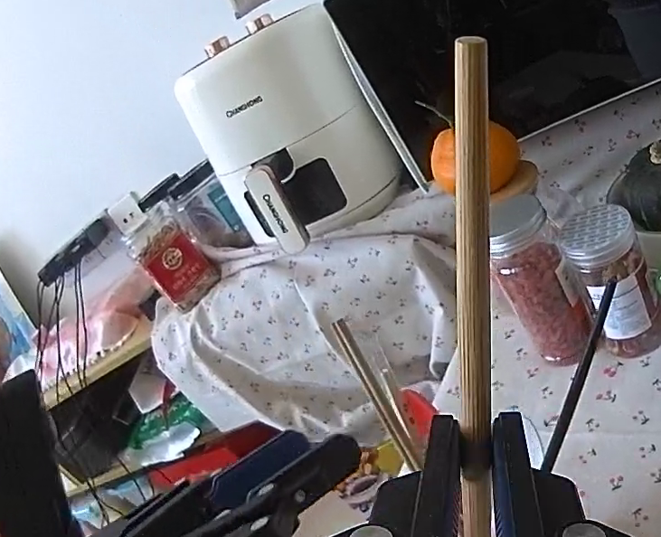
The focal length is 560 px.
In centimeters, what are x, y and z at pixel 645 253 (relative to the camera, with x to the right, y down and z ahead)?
(25.2, -1.4, 39.8)

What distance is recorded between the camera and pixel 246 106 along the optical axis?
670 millimetres

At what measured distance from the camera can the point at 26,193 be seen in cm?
113.1

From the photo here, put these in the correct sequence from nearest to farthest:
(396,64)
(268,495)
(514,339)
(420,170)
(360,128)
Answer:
(268,495)
(514,339)
(396,64)
(420,170)
(360,128)

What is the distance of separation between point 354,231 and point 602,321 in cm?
39.3

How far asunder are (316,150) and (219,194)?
220 millimetres

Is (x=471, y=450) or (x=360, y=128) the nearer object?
(x=471, y=450)

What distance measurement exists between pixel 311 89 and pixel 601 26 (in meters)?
0.35

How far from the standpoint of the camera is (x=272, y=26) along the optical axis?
0.64 metres

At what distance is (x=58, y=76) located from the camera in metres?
0.99

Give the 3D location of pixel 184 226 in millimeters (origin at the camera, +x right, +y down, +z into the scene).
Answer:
(-231, -65, 848)

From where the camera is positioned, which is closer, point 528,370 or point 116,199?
point 528,370

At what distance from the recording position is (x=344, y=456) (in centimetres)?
22.2

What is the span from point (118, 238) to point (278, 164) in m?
0.58

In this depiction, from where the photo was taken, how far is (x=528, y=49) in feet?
1.73

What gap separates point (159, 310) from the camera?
2.933 feet

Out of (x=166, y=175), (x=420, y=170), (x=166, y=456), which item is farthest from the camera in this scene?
(x=166, y=175)

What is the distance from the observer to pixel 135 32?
0.93m

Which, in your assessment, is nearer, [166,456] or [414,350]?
[414,350]

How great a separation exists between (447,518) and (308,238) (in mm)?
618

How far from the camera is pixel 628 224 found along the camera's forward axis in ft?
1.17

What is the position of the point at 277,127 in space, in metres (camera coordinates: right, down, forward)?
(-0.071, -0.174, 0.680)

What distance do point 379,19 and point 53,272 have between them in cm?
92.0
